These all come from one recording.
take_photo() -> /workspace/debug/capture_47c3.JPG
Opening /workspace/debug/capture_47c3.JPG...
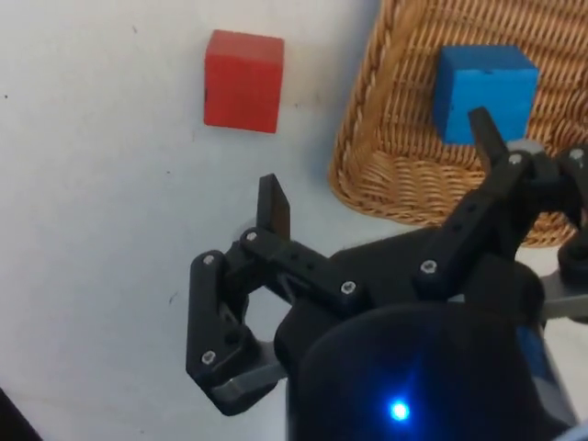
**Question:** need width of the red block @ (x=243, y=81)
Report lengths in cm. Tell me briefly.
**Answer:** 4.8 cm or so.

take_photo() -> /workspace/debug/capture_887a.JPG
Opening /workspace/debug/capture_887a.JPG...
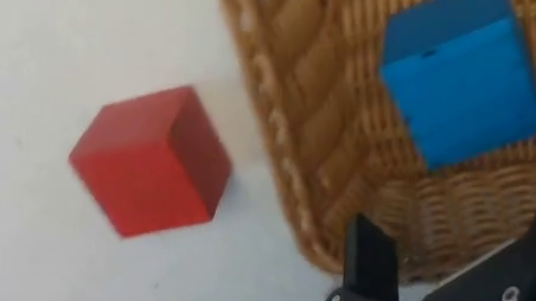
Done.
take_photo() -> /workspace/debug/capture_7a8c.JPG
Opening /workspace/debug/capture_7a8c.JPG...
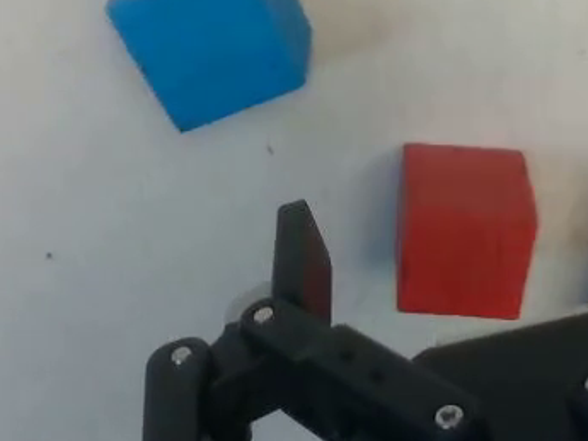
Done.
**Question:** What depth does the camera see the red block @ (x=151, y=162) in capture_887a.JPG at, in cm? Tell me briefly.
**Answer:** I'd estimate 31.9 cm.

